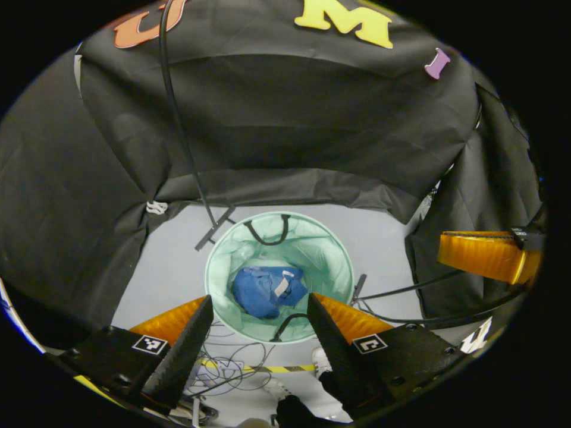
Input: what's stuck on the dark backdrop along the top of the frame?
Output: colorful letter shapes
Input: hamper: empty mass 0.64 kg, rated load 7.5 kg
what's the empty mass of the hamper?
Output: The hamper's empty mass is 0.64 kg.
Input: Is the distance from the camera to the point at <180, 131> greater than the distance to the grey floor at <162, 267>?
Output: No.
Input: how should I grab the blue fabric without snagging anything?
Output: Come straight down from above, pinch a fold of the cloth, and lift it clear of the rim and handles.
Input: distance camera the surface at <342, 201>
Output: About 997 mm.
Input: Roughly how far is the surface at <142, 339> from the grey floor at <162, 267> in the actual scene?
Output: About 1092 mm.
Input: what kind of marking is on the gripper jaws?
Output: Each jaw has a small black-and-white square fiducial-style tag on it.
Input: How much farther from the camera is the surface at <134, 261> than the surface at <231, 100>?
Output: About 373 mm.
